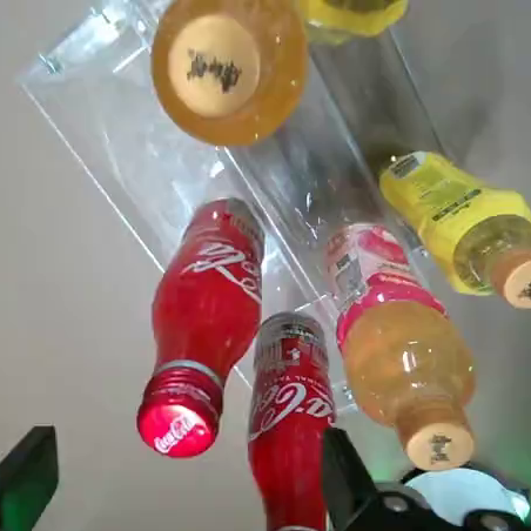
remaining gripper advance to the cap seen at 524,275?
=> 4 inches
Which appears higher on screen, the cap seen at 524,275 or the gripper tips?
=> the cap seen at 524,275
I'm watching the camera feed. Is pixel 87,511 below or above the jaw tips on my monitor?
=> below
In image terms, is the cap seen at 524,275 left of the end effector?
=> no
